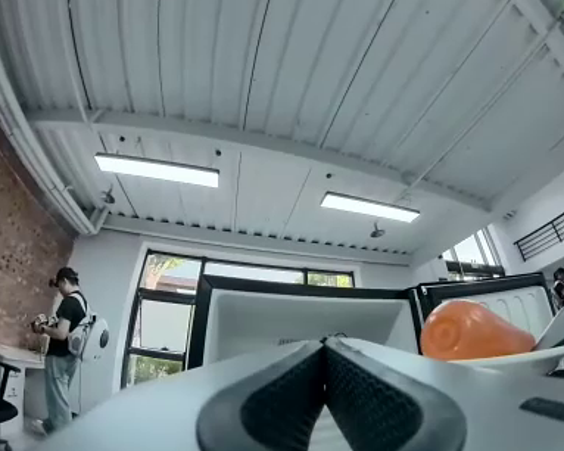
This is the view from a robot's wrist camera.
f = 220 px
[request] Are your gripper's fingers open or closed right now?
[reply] They look closed, with their tips together.
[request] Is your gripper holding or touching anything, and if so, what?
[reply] No, I can't see anything held between the gripper's fingers.
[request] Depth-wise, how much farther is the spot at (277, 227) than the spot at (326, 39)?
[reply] 205 centimetres
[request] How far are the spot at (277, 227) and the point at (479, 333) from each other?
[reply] 323 centimetres
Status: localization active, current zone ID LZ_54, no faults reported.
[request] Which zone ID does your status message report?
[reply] Zone LZ_54
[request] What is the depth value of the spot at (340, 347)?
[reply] 9 centimetres
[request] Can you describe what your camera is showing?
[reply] I see a bright room with a white corrugated ceiling and two long lights, a person with a white backpack standing at the left by a brick wall, an open white container with dark edges, and a rounded orange object at the right.
